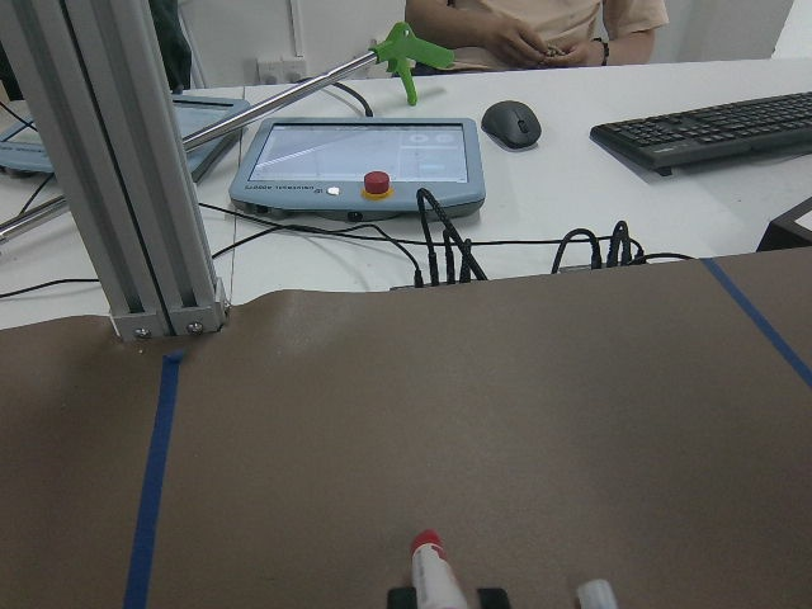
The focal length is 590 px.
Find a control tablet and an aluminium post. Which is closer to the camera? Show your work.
Control tablet: pixel (360, 166), depth ≈ 72.7 cm
Aluminium post: pixel (127, 166), depth ≈ 30.9 cm
Compare the depths: 30.9 < 72.7
Answer: aluminium post
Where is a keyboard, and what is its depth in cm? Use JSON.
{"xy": [711, 127], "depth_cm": 82.9}
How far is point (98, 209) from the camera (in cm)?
32.6
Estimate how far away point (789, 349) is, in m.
0.394
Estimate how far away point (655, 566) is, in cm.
28.2
